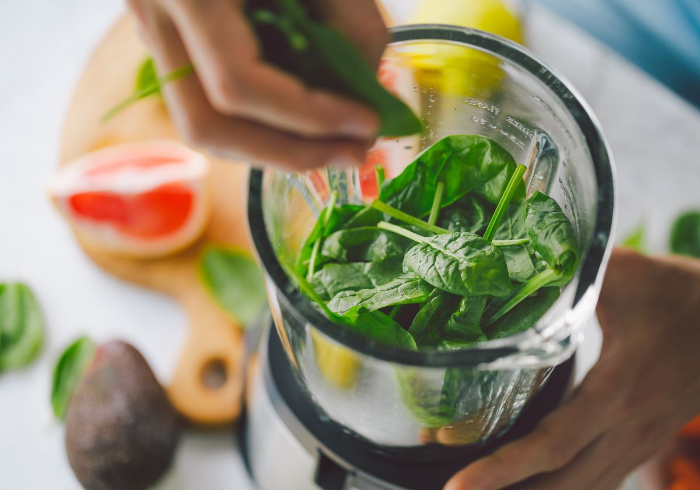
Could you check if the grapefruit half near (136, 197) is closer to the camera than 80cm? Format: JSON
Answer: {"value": true}
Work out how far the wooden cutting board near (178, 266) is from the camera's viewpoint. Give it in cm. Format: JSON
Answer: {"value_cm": 64.0}
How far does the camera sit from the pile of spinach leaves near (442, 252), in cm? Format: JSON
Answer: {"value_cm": 39.2}
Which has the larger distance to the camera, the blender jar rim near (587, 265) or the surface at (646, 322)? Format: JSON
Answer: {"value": "surface at (646, 322)"}
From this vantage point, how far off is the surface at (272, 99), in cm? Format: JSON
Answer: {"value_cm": 31.9}
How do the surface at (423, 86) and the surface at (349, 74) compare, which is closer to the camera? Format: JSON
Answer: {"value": "surface at (349, 74)"}
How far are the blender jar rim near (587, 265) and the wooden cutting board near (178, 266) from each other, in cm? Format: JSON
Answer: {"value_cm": 32.7}
